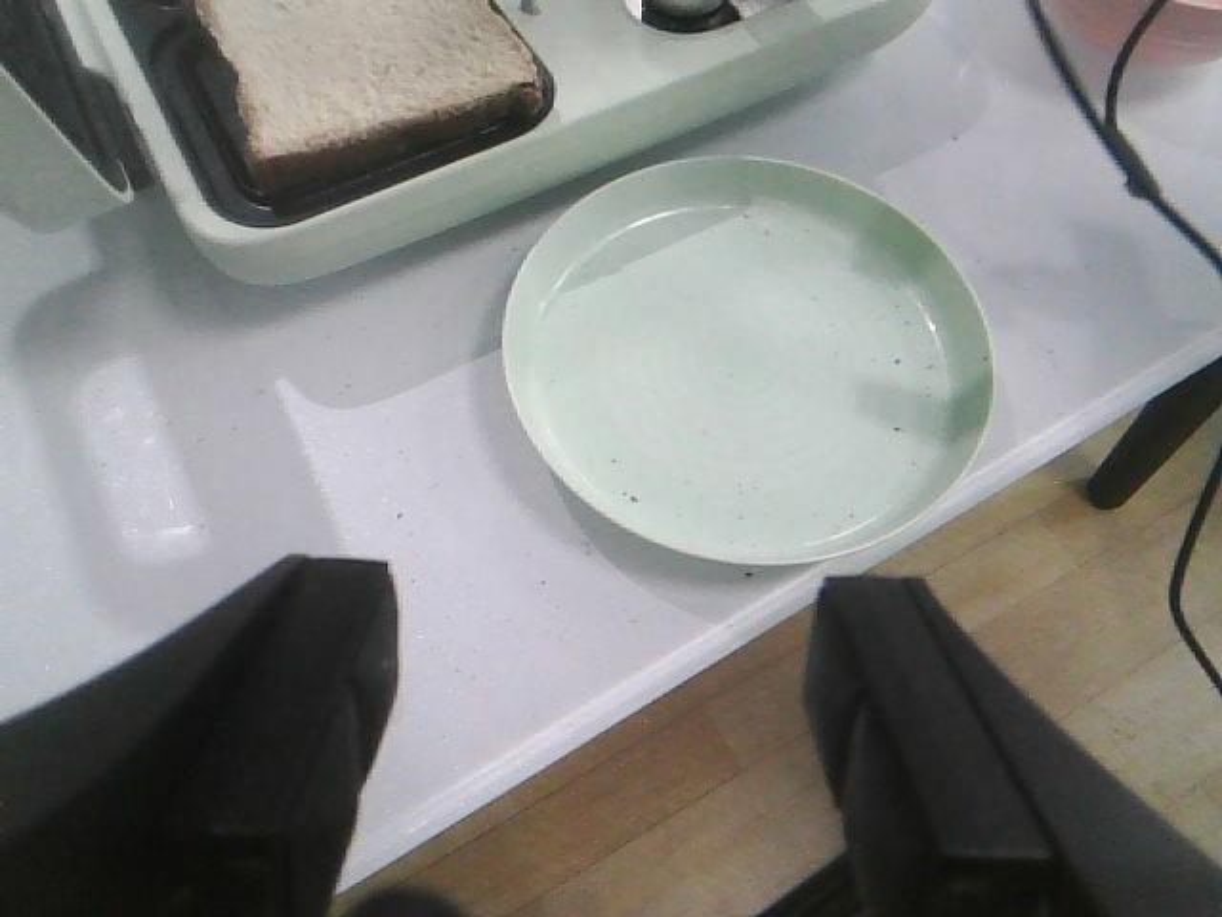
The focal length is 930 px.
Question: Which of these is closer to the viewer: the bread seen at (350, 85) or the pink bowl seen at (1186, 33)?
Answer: bread

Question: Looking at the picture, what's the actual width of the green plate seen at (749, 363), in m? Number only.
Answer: 0.184

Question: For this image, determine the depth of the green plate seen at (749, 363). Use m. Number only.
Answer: 0.370

